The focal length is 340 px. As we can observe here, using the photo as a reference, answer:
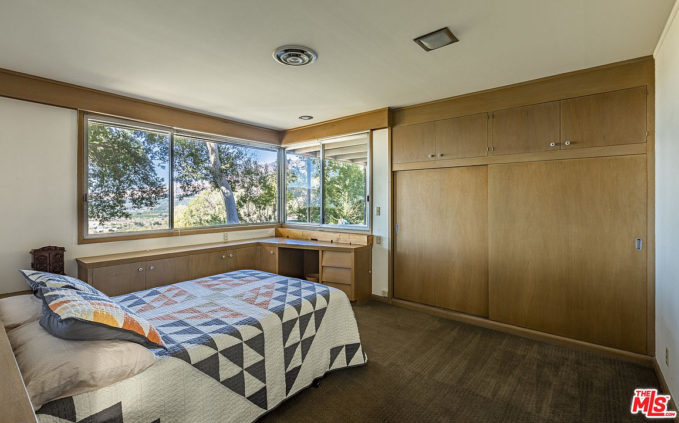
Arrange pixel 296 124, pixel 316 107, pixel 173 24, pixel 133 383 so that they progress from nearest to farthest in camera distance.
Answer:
pixel 133 383 < pixel 173 24 < pixel 316 107 < pixel 296 124

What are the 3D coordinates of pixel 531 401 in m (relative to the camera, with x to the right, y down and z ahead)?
(1.29, 1.28, 2.26)

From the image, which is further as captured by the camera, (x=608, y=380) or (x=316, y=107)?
(x=316, y=107)

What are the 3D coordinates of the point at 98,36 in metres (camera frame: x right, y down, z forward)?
(-1.67, -1.22, 2.34)

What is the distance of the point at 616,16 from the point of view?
6.95 feet

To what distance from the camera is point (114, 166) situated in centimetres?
376

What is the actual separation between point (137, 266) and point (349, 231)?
259 centimetres

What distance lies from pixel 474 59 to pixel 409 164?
158 centimetres

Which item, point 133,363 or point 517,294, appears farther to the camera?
point 517,294

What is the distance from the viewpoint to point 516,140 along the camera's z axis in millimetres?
3361

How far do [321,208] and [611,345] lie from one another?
3.66 metres

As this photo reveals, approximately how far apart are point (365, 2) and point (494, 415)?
2.65 metres

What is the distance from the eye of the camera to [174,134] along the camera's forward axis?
14.1 ft

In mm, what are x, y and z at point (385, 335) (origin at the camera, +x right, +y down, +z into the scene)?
(454, 1232, 3340)

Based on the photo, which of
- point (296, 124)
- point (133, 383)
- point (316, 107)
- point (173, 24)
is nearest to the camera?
point (133, 383)

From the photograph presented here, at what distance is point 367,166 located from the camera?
457 cm

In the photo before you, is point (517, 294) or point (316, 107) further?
point (316, 107)

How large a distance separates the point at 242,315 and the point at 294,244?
8.25ft

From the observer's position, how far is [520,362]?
280cm

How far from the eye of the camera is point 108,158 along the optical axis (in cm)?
372

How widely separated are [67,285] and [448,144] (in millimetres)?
3571

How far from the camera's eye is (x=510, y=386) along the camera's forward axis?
244 cm

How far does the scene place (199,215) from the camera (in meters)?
4.62
